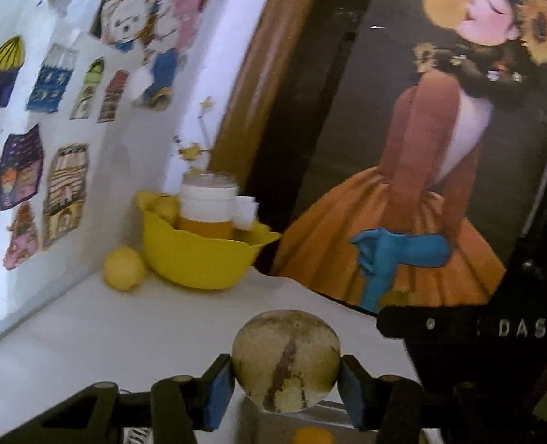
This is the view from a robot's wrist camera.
How far apart, point to point, are the spot at <338, 113> and the spot at <106, 284>? Give it in millimeters. Answer: 615 mm
Give the depth of the orange dress at <423, 174> relative to the camera. Give it in millimeters. Answer: 802 mm
Find the depth of the spot at <423, 146>. Give it in millimeters. Answer: 789 mm
The tan speckled round fruit at <285, 360> and the spot at <15, 242>: which one is nearer to the camera? Answer: the tan speckled round fruit at <285, 360>
How far does the spot at <338, 113> lie from the point of view of this shot? Give it in millimeters. Answer: 796 mm
